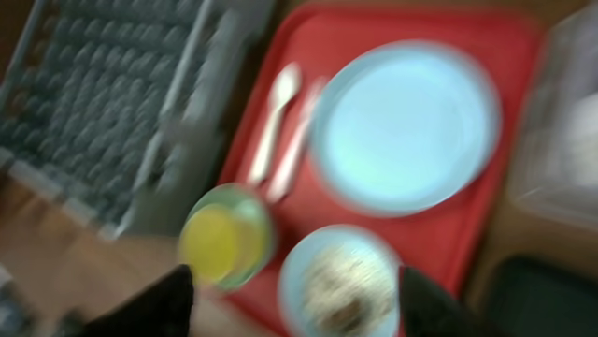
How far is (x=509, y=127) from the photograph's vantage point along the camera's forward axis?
286 mm

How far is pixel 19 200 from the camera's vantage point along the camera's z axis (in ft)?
2.220

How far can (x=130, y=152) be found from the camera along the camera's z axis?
509 mm

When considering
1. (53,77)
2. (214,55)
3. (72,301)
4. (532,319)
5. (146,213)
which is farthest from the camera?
(53,77)

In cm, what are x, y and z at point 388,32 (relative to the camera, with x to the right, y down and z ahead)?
(11.0, -16.1, 36.0)

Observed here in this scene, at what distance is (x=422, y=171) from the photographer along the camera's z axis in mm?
313

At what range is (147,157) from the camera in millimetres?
360

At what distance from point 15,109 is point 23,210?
0.225 m

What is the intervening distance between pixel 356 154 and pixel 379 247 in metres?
0.105

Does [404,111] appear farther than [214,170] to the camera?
No

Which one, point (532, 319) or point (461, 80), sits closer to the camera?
point (532, 319)

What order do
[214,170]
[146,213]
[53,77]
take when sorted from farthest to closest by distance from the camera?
[53,77], [214,170], [146,213]

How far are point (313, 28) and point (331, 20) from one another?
26mm

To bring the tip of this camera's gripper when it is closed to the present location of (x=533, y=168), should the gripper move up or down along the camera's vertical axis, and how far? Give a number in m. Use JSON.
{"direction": "up", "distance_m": 0.033}

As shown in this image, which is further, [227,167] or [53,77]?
[53,77]

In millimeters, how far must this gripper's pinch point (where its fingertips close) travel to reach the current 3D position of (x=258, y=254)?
235

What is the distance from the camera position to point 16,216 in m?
0.671

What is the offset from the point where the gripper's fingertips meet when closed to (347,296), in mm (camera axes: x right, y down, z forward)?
(52, 97, 215)

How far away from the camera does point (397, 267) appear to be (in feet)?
1.011

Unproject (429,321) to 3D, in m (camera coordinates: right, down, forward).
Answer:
(0.033, 0.038, 0.074)

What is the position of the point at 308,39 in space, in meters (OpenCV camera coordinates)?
(0.017, -0.172, 0.409)

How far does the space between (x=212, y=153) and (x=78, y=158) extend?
1.027 ft

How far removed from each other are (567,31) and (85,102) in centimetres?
72.9

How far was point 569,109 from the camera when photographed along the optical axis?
0.866 ft

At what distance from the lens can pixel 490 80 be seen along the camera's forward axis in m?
0.303

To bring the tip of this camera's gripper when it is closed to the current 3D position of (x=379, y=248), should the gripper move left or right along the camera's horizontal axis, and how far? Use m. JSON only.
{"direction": "right", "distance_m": 0.088}

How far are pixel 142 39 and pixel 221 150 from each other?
0.263 meters
